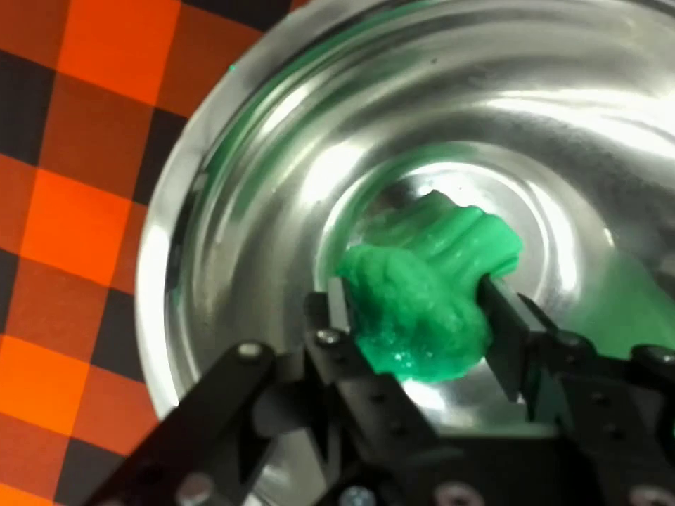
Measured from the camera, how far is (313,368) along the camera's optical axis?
0.118 metres

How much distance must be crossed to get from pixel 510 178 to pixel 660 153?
48 millimetres

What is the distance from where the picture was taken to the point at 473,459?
0.088 m

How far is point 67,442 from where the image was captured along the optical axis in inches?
9.90

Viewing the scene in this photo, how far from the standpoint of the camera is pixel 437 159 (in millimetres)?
192

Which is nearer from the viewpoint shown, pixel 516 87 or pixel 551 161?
pixel 516 87

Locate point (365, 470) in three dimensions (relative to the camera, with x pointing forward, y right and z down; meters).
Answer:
(0.088, 0.005, 0.037)

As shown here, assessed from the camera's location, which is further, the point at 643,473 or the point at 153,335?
the point at 153,335

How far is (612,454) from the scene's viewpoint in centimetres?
8.4

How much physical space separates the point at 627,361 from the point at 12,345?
0.822ft

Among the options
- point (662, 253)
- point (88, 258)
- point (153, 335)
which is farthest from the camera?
point (88, 258)

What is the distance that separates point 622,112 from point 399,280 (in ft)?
0.284

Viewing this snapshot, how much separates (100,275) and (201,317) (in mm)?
89

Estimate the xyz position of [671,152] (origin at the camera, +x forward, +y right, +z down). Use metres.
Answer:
(0.165, 0.104, -0.031)

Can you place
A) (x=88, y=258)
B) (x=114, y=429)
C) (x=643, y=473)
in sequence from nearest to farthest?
(x=643, y=473)
(x=88, y=258)
(x=114, y=429)

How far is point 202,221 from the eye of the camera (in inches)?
5.94

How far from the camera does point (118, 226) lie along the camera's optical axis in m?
0.222

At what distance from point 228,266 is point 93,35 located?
0.372 feet

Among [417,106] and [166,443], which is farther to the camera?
[417,106]

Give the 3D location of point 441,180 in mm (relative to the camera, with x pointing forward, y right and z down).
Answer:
(196, 39, -27)

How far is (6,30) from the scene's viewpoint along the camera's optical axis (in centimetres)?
20.2

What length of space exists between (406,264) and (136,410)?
16.4 centimetres

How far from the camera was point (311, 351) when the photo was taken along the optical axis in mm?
122
